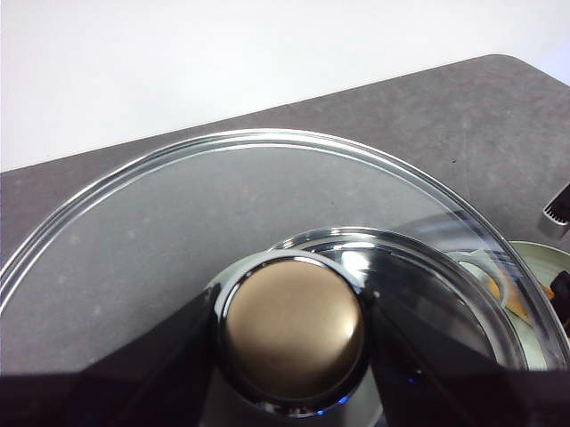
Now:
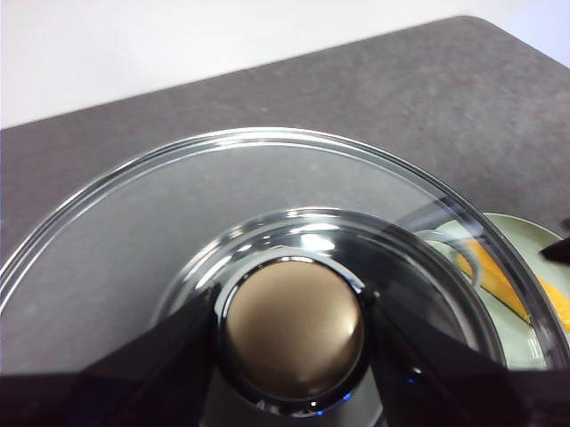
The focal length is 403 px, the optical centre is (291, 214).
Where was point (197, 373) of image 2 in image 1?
on the gripper
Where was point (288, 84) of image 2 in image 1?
[327, 118]
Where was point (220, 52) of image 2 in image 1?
[266, 89]
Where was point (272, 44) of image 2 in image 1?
[313, 82]
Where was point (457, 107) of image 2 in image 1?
[489, 140]
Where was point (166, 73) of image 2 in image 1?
[217, 108]
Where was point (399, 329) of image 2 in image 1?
on the gripper
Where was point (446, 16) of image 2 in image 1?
[479, 55]
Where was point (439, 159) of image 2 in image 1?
[472, 189]
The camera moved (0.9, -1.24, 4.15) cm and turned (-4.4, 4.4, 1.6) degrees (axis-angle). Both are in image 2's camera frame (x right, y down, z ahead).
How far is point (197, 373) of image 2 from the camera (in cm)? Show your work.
Same point in image 1: it moves with the camera, so can't triangulate
Estimated depth: about 10.1 cm
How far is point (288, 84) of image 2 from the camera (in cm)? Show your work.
Same point in image 1: (327, 118)
Lens distortion: small
Corrected for the turn = (327, 118) rotated by (4.4, -4.4, -1.6) degrees = (293, 84)
Parallax in x = 293 - 288 = 5 px, too small to triangulate
Estimated depth: about 73.2 cm
